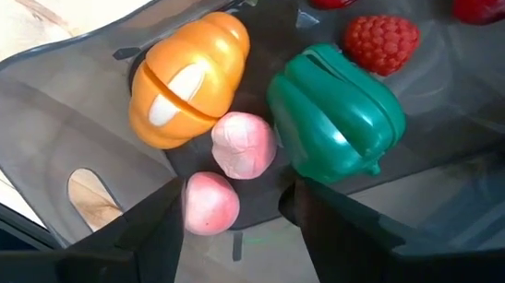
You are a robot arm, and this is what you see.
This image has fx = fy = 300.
[request] If objects in the photo were listed from top to bottom, which of the green pepper at (335, 114) or the raspberry would come later? Format: JSON
[reply] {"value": "the green pepper"}
[request] If this photo were rotated 180 degrees, would the raspberry end up left of centre? Format: JSON
[reply] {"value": "yes"}
[request] Which side border of the image, right or left, has less space between it and the raspberry? Format: JSON
[reply] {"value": "right"}
[request] If you crop this photo a little at a time from the top edge, which of the raspberry or the green pepper at (335, 114) gets cut off first? Format: JSON
[reply] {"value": "the raspberry"}
